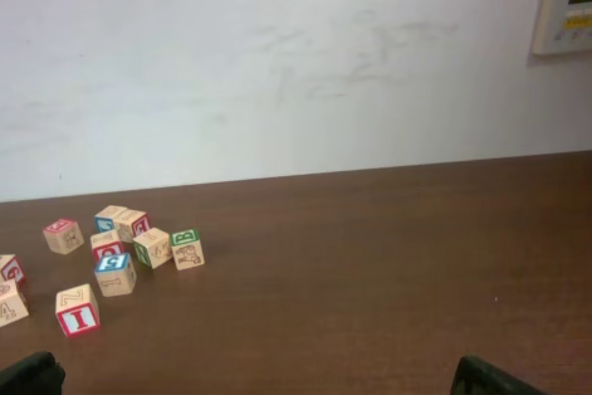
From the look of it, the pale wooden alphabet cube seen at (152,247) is 43.5 cm from the camera.
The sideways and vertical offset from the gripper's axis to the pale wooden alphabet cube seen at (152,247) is 11.0 cm left and 13.1 cm down.
